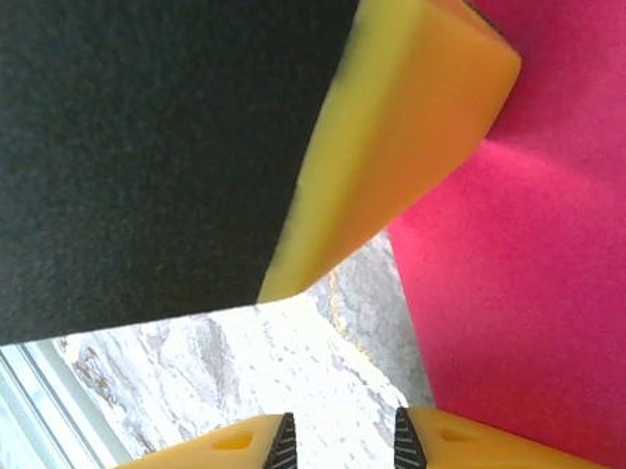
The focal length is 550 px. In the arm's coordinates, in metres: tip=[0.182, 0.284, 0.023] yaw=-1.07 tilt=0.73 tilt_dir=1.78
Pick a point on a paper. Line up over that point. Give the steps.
Paper: at (594, 270)
Spot straight below the gripper: (388, 404)
Error right in the image ≈ 0.033 m
Error up in the image ≈ 0.034 m
Image right, in the arm's axes = (cos(yaw), sin(yaw)) = (cos(-1.07), sin(-1.07)) = (0.480, -0.877)
Image up, in the arm's axes = (-sin(yaw), cos(yaw)) = (0.877, 0.480)
Move = error right · image right + error up · image up = 0.033 · (0.480, -0.877) + 0.034 · (0.877, 0.480) = (0.046, -0.013) m
Goal = tip + move = (0.182, 0.284) + (0.046, -0.013) = (0.228, 0.271) m
Length of the move = √(0.046² + (-0.013)²) = 0.048 m
Already lined up (within 0.02 m)? 0.048 ≥ 0.02, so no
